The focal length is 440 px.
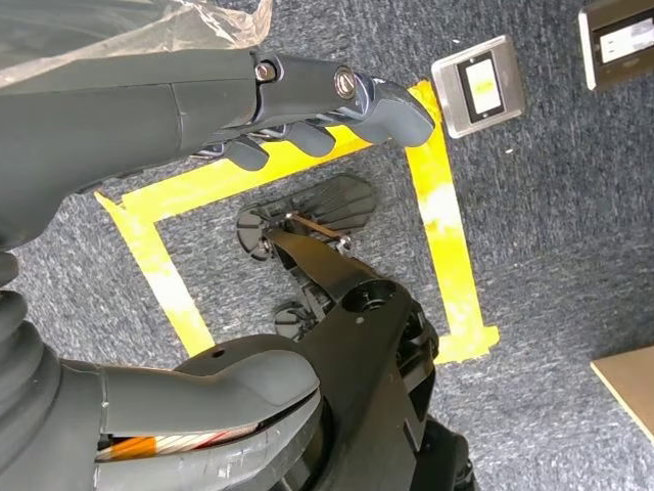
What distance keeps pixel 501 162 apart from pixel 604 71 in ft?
0.620

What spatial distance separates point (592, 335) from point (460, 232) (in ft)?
1.142

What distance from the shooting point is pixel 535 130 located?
69.9 cm

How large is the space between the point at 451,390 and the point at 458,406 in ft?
0.158

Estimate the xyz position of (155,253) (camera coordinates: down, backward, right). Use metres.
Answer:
(0.014, -0.787, -0.308)

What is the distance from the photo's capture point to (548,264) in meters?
0.792

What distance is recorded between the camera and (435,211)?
0.752 m

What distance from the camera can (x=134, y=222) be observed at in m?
0.763

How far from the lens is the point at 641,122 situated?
2.279ft

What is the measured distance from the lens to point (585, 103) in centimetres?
68.4

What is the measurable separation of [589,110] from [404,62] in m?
0.297

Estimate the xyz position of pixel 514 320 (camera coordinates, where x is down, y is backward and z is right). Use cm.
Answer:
(14.1, -83.8, 35.2)

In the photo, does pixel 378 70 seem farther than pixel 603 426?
No

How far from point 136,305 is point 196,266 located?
149mm

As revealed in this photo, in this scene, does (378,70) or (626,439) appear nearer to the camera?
(378,70)

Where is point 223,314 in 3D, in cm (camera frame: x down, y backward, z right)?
(13.2, -83.9, -19.8)

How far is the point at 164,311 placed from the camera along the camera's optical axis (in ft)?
2.735

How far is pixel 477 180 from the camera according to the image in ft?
2.401

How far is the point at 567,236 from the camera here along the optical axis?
77.2 centimetres

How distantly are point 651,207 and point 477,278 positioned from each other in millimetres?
303
